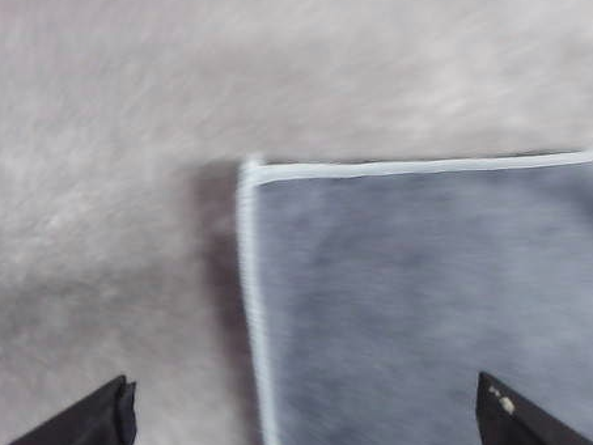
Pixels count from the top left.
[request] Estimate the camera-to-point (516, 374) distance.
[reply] roughly 280 mm
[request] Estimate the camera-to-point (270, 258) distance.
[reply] roughly 248 mm
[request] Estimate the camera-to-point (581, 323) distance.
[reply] roughly 311 mm
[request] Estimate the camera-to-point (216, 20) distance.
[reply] roughly 278 mm
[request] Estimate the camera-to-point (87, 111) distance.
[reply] roughly 236 mm
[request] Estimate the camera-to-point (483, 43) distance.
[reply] roughly 356 mm
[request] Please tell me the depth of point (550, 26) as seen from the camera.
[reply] roughly 392 mm
